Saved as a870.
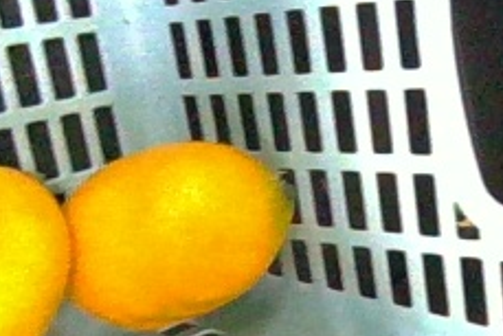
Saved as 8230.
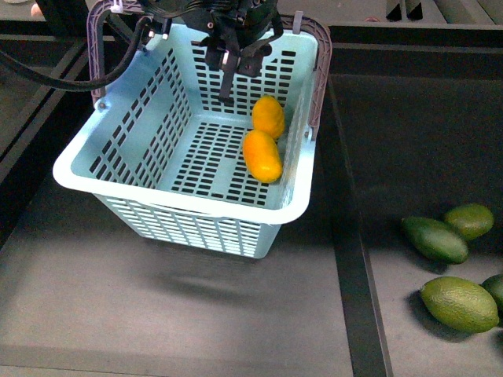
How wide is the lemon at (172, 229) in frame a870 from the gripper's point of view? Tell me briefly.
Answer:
Approximately 79 mm.
